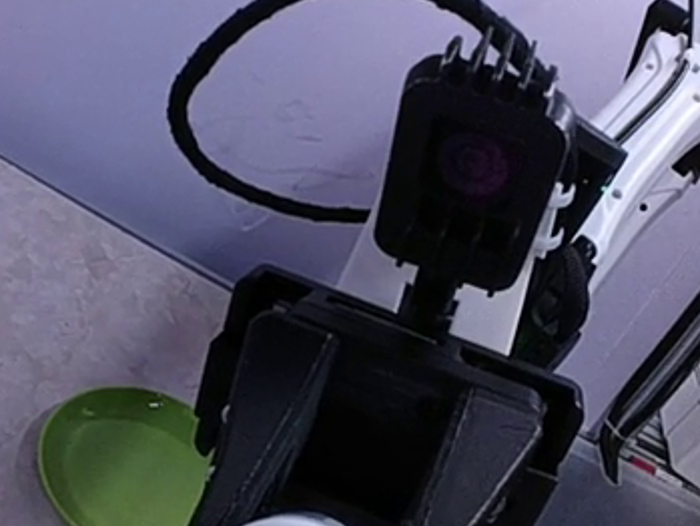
1. Need the closer of the spot at x=299, y=408 and the spot at x=81, y=83 to the camera.
spot at x=299, y=408
2. which of the spot at x=9, y=394 and the spot at x=171, y=11 does the camera see from farther away
spot at x=171, y=11
3. What's the distance from my viewpoint to the spot at x=301, y=195, in cm? Just the number.
73.3
4. In the actual world, the spot at x=81, y=83 is how far from the spot at x=299, y=408, in cm? Just the number.
67.0
